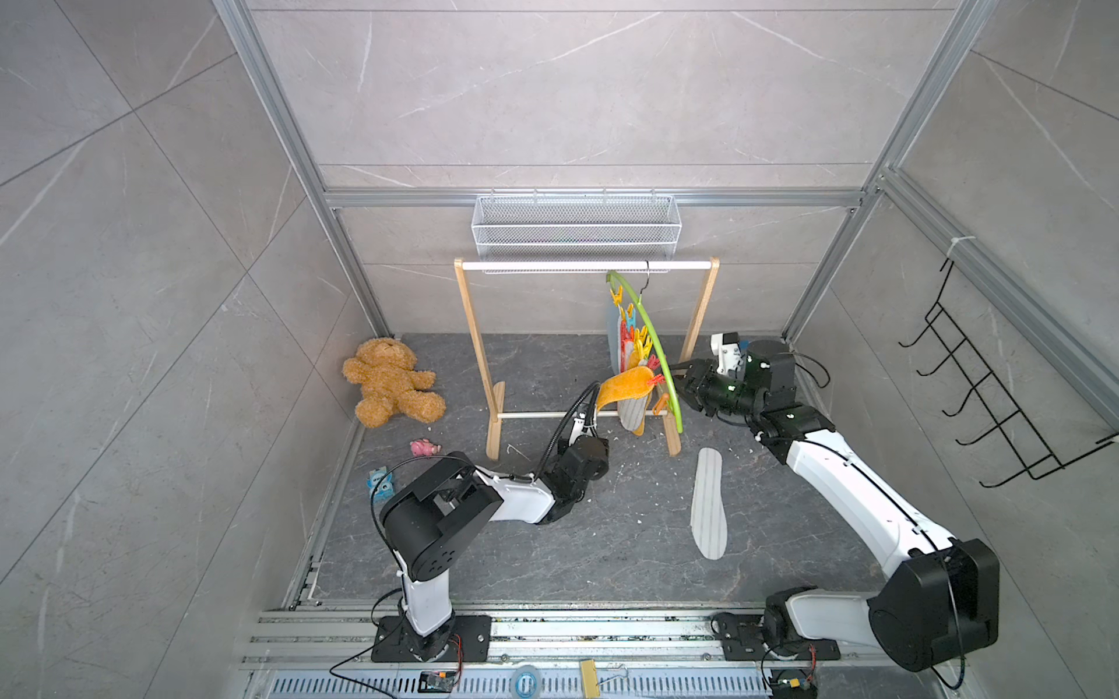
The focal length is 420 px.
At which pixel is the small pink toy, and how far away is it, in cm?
(422, 447), 96.5 cm
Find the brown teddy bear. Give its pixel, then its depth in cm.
(386, 373), 103.5 cm
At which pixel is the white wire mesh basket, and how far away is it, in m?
(509, 223), 0.938 m
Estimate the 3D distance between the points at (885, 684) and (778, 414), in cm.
53.3
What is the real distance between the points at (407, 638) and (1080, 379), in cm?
102.5
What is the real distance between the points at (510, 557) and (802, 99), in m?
1.044
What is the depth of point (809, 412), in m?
0.595
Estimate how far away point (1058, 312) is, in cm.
59.2
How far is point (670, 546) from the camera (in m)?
0.858
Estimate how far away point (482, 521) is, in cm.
49.0
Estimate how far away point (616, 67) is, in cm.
75.3
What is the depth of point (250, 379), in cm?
74.6
